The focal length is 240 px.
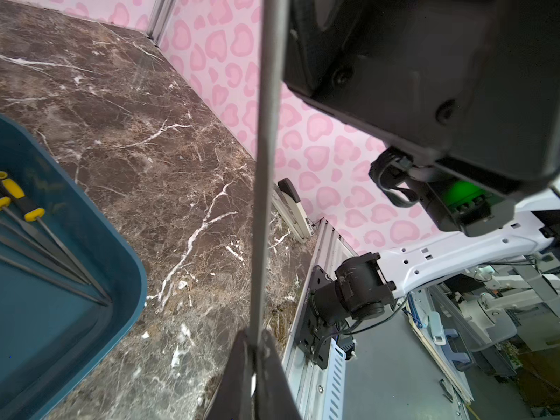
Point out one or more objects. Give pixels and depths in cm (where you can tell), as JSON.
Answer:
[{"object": "box", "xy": [128, 276], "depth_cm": 22.0}, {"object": "thin grey shaft", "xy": [262, 181]}]

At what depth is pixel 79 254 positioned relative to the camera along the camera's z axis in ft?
0.76

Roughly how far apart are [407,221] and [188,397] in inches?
25.93

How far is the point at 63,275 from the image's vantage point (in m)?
0.21

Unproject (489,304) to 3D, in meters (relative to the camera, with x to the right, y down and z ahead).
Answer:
(0.887, 0.380, 1.120)

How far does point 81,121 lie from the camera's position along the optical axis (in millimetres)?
325

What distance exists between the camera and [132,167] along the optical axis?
1.136 ft

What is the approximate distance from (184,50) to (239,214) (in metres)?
0.55

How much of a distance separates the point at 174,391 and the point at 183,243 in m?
0.17

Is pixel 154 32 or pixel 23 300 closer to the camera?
pixel 23 300

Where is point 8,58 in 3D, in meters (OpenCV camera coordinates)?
(-0.390, -0.205, 0.294)

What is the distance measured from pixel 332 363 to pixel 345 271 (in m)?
0.15

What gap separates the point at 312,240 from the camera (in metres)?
0.62

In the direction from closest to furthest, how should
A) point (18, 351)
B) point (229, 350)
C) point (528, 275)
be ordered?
point (18, 351), point (229, 350), point (528, 275)

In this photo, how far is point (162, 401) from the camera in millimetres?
227

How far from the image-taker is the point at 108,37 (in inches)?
18.93

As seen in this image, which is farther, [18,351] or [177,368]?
[177,368]

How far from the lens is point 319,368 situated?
1.312 feet
